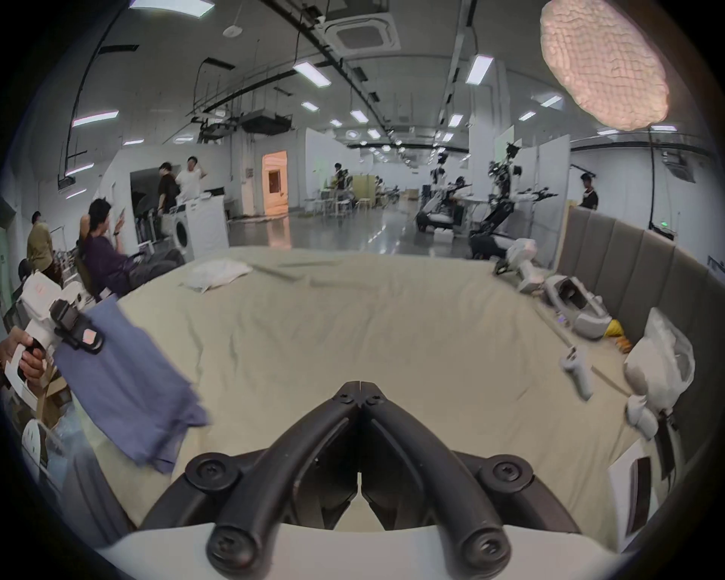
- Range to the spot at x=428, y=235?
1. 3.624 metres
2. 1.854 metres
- 1
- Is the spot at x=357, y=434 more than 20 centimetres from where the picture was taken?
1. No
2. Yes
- 1
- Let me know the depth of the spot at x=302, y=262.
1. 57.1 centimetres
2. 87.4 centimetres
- 2
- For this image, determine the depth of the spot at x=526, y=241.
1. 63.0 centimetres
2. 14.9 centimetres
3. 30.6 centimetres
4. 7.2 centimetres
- 1
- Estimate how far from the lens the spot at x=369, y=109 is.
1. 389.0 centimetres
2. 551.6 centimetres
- 2
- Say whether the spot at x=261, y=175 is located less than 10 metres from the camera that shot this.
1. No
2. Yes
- 2
